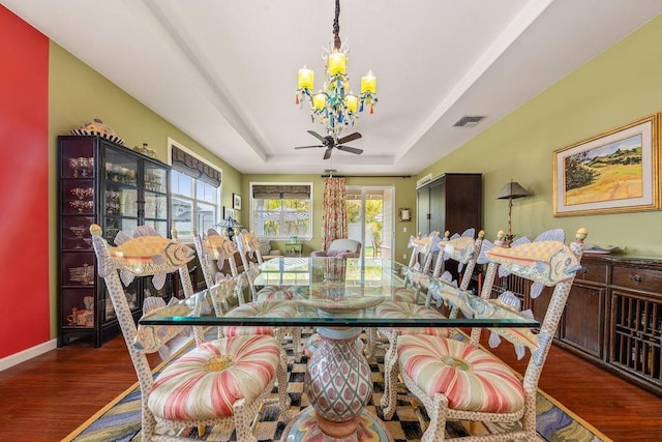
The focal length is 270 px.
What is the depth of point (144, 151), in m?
3.03
